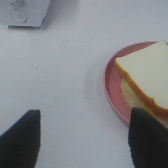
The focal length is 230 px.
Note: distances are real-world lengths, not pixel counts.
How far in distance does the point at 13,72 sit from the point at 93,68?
16.1cm

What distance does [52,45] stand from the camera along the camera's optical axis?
0.505 meters

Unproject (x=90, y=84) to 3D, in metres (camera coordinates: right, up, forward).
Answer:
(0.013, 0.000, 0.437)

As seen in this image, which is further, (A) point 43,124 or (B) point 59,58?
(B) point 59,58

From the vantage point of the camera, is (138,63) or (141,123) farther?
(138,63)

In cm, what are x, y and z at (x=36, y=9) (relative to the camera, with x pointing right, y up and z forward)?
(-10.2, 16.1, 48.2)

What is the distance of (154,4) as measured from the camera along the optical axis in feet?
1.941

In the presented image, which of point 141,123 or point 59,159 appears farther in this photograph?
point 59,159

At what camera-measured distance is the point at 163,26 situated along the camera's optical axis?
538 mm

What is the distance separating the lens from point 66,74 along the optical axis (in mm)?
452

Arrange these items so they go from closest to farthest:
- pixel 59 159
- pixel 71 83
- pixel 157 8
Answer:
pixel 59 159 → pixel 71 83 → pixel 157 8

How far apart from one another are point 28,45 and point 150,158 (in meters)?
0.454

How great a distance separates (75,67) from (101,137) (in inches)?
6.13

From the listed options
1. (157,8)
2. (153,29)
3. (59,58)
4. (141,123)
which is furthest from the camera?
(157,8)

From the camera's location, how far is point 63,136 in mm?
375

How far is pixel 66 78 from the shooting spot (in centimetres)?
44.7

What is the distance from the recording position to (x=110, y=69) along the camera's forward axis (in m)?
0.423

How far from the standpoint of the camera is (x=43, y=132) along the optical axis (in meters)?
0.379

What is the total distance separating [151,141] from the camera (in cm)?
9.1

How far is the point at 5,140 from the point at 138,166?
62mm

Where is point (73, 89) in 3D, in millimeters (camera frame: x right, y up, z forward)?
(-21, -11, 430)

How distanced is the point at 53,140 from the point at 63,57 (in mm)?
182

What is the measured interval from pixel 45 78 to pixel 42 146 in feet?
0.444
